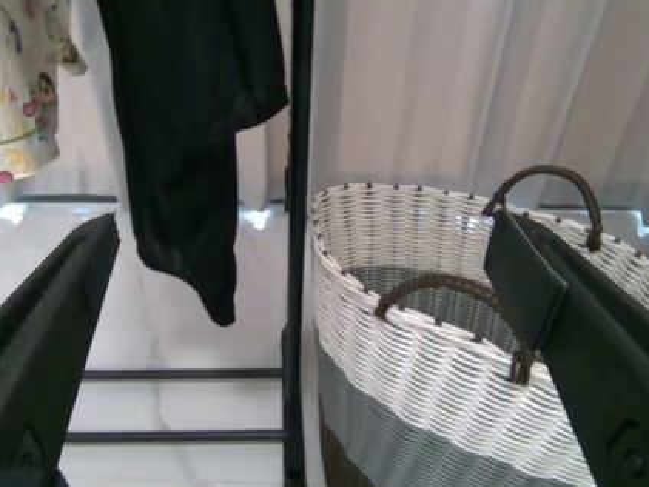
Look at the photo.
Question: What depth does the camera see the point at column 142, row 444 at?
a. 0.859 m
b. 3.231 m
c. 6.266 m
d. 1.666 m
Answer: a.

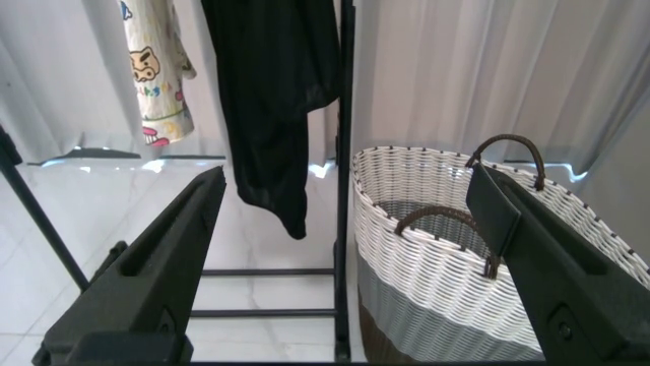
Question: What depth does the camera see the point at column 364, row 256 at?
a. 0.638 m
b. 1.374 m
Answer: a.

